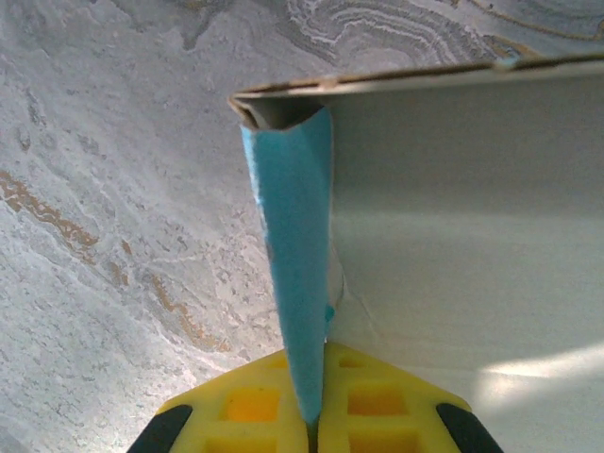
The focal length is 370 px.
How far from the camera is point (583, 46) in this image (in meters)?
0.083

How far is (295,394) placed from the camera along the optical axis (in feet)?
0.209

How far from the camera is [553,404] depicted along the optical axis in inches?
3.89

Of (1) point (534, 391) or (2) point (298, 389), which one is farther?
(1) point (534, 391)

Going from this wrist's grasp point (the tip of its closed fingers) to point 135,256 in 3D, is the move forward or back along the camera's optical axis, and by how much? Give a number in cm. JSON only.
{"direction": "forward", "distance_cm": 2.3}

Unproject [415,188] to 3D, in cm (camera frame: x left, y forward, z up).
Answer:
(-2.8, 9.5, 1.0)

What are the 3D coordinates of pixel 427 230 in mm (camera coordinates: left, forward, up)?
(-31, 97, -1)

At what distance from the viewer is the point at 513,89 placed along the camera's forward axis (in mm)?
85

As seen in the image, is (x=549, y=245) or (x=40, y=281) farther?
(x=40, y=281)

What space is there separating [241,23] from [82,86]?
0.171 feet

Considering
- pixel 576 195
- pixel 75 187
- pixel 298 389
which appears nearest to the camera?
pixel 298 389

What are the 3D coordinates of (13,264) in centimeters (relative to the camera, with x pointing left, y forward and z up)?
(10.1, 12.6, -1.3)

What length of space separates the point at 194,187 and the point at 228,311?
0.127 ft

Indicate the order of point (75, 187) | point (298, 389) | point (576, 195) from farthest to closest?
point (75, 187) > point (576, 195) > point (298, 389)

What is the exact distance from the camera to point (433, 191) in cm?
9.4

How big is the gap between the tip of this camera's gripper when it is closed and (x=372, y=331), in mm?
22

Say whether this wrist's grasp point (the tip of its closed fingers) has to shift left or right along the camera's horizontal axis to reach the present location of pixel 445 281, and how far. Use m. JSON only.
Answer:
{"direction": "right", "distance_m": 0.036}

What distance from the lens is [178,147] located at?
0.348 ft

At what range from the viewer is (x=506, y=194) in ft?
0.299

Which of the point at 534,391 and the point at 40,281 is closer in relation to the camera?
the point at 534,391

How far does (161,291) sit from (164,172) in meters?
0.037

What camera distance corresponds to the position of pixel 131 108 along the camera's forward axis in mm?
107

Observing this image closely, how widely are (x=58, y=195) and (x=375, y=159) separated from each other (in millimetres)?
100

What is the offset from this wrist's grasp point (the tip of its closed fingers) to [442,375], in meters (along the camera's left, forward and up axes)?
(-0.037, 0.011, -0.007)

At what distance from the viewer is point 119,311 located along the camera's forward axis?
121 mm

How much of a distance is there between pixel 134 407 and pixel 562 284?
13.8 cm

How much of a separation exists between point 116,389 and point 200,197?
7.6cm
